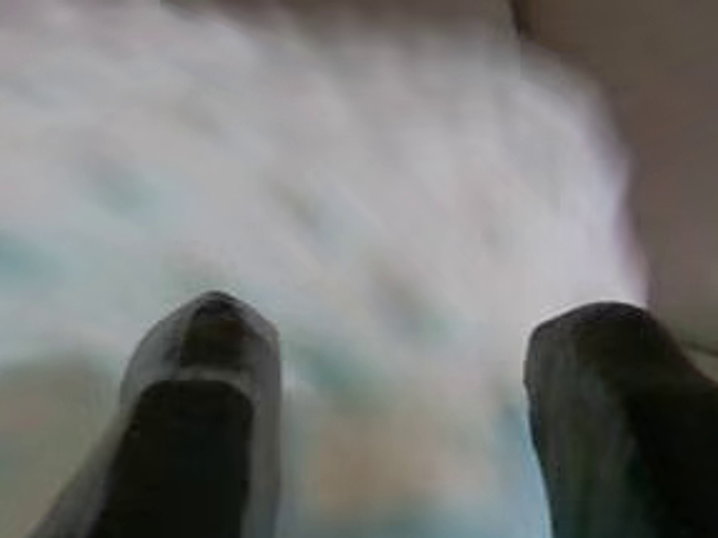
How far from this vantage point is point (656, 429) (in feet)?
0.246

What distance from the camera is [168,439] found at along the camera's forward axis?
6.9 cm

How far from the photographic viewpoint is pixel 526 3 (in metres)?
0.349

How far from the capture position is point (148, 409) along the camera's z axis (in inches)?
2.85

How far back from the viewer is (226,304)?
0.100m

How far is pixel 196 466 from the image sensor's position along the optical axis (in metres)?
0.067

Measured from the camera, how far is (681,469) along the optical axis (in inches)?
2.79
